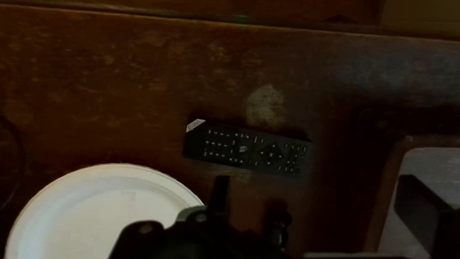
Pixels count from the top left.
how long the black VIZIO remote seen at (219, 144) is, in mm? Answer in JSON. -> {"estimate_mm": 161}
